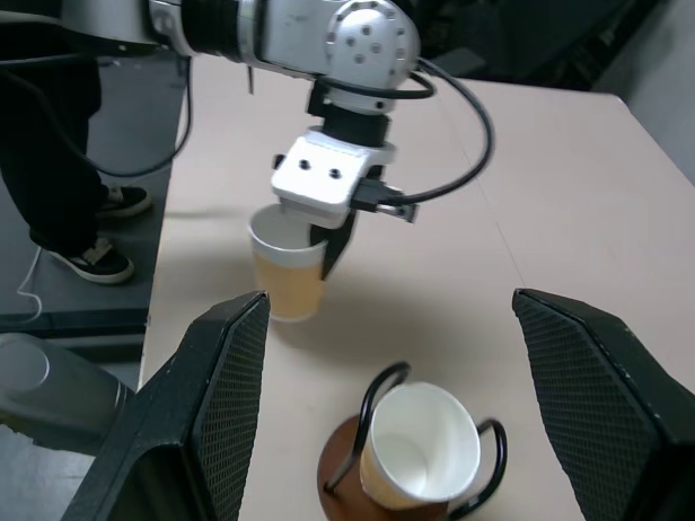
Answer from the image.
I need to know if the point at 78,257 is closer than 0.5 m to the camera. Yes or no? No
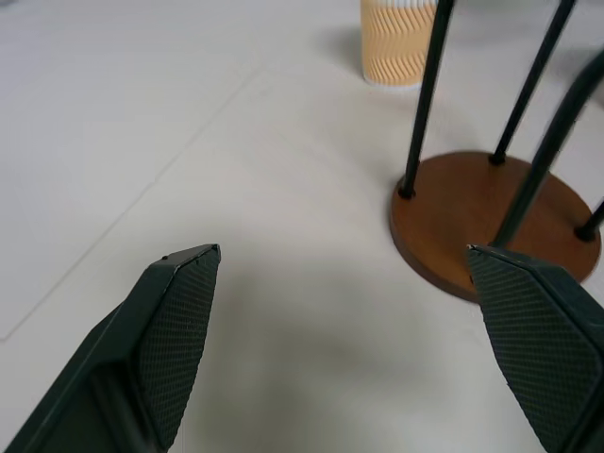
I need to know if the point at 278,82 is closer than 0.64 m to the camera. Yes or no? Yes
